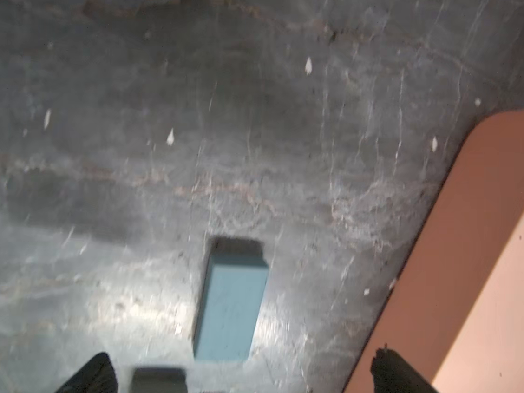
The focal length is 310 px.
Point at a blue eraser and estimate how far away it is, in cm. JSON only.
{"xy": [235, 272], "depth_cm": 12.4}
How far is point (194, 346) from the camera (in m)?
0.135
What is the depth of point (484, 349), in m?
0.194
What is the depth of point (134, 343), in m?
0.133
